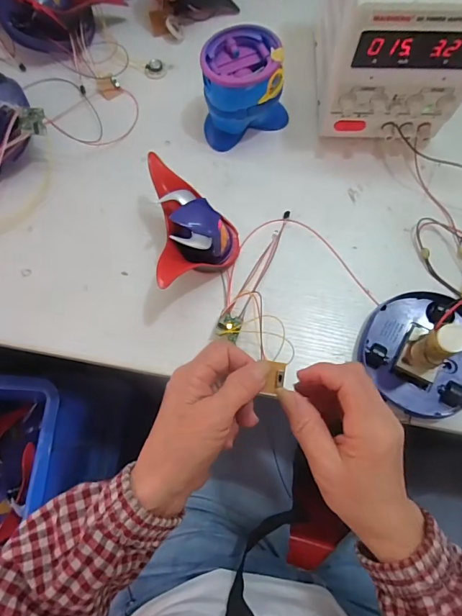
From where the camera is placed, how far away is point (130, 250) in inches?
16.44

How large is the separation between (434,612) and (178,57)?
57.7cm

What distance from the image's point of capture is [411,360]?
355 millimetres

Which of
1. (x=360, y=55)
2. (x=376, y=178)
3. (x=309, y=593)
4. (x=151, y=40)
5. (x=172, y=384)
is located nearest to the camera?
(x=172, y=384)

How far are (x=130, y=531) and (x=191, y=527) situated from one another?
0.721ft

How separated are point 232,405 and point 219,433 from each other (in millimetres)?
21

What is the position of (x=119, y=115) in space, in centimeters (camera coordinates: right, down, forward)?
(-12.7, -21.8, 45.8)

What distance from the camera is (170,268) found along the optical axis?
0.346m

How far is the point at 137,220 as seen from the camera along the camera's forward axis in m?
0.425

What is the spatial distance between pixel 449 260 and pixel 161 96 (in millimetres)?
367

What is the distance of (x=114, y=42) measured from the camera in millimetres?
477

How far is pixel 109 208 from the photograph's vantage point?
428 millimetres

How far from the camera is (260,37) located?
399 millimetres

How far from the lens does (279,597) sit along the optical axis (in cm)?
38.0

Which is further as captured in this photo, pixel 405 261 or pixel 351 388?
pixel 405 261

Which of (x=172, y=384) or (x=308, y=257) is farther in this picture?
(x=308, y=257)

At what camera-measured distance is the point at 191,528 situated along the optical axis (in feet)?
1.508

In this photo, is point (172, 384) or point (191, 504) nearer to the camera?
point (172, 384)

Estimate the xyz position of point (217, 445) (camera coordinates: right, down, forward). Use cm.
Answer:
(-0.9, 9.4, 27.5)

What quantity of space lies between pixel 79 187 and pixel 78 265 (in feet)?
0.288

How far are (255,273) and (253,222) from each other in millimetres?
57

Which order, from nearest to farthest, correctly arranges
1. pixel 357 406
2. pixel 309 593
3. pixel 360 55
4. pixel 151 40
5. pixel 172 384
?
pixel 357 406 < pixel 172 384 < pixel 360 55 < pixel 309 593 < pixel 151 40

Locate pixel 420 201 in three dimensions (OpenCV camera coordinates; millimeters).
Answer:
(202, -114, 431)
